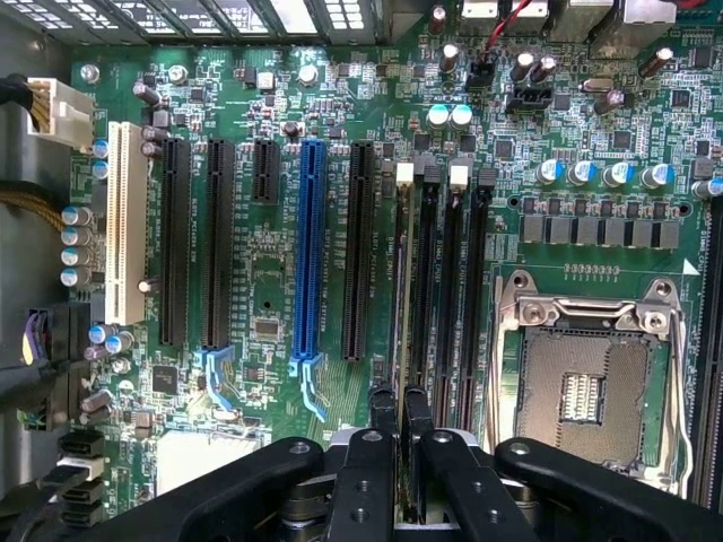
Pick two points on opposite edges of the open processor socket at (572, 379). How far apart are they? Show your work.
True size: about 7.8 cm
Edges: (489, 375), (683, 385)
Size in pixels = sqrt((683 - 489)^2 + (385 - 375)^2) = 194 px
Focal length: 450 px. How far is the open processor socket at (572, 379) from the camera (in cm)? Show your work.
Depth = focal length * true size / size in pixels = 450 * 7.8 / 194 = 18.1 cm
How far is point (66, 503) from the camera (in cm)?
20.4
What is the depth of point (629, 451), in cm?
18.1
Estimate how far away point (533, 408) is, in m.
0.184
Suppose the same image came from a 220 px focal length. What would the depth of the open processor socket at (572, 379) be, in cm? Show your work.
Depth = focal length * true size / size in pixels = 220 * 7.8 / 194 = 8.8 cm
